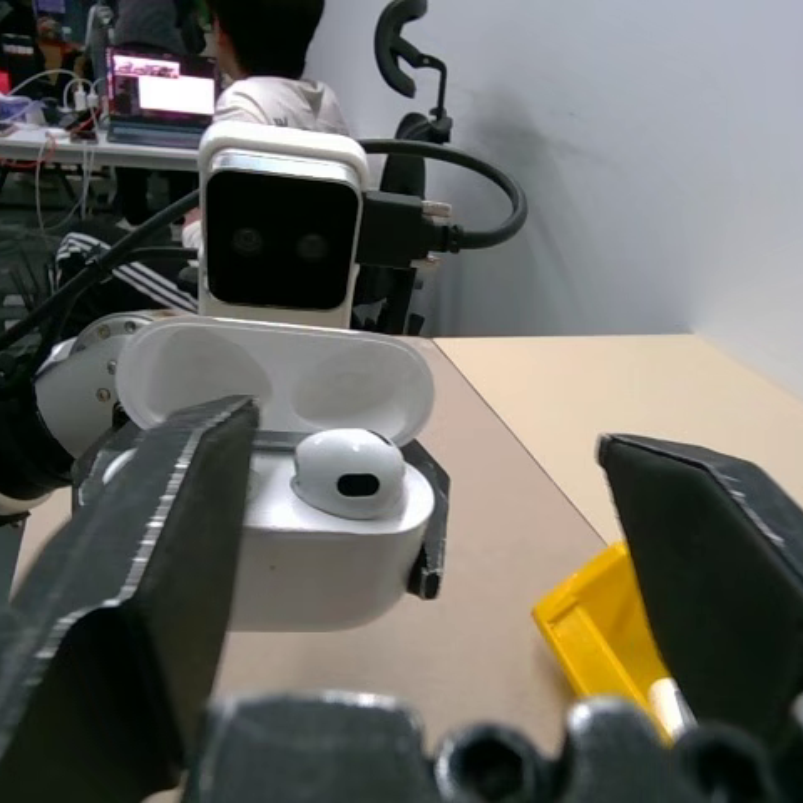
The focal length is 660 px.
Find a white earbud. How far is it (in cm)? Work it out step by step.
Position in the image: (350, 469)
Edges: (296, 468), (404, 480)
Size in the image = √((404 − 296)² + (480 − 468)²) = 109 px
Physical size ≈ 2.1 cm
Depth = focal length × physical size / size in the image = 660 × 2.1 / 109 = 12.7 cm
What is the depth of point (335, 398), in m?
0.152
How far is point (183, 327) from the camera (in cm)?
13.8
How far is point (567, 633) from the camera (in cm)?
33.9
